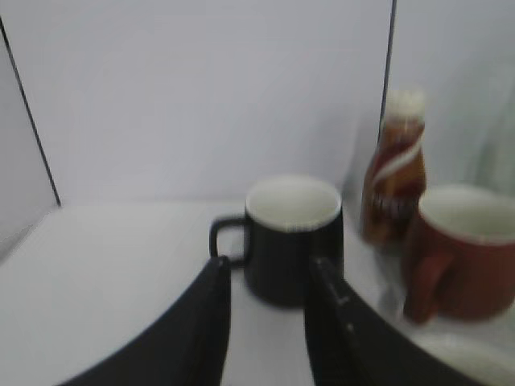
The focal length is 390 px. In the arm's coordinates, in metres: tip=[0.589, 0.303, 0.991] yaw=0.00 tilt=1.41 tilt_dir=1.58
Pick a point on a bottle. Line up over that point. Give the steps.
Bottle: at (394, 184)
Where the gripper would land: below the picture
Gap right in the picture ≈ 0.119 m
Gap up in the picture ≈ 0.226 m
Picture right, in the arm's axes = (cos(yaw), sin(yaw)) = (cos(0.00), sin(0.00)) = (1.000, 0.000)
Picture up, in the arm's axes = (-sin(yaw), cos(yaw)) = (0.000, 1.000)
Move = gap right × picture right + gap up × picture up = 0.119 × (1.000, 0.000) + 0.226 × (0.000, 1.000) = (0.119, 0.226) m
Target = tip + move = (0.589, 0.303) + (0.119, 0.226) = (0.708, 0.529) m
Distance to move = √(0.119² + 0.226²) = 0.255 m
Lined up before the move (within 0.02 m)? 0.255 ≥ 0.02, so no
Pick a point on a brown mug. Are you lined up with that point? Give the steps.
Brown mug: at (459, 259)
Where the gripper would land: below the picture
Gap right in the picture ≈ 0.138 m
Gap up in the picture ≈ 0.133 m
Picture right, in the arm's axes = (cos(yaw), sin(yaw)) = (cos(0.00), sin(0.00)) = (1.000, 0.000)
Picture up, in the arm's axes = (-sin(yaw), cos(yaw)) = (0.000, 1.000)
Move = gap right × picture right + gap up × picture up = 0.138 × (1.000, 0.000) + 0.133 × (0.000, 1.000) = (0.138, 0.133) m
Target = tip + move = (0.589, 0.303) + (0.138, 0.133) = (0.727, 0.436) m
Distance to move = √(0.138² + 0.133²) = 0.192 m
Lined up (within 0.02 m)? 0.192 ≥ 0.02, so no
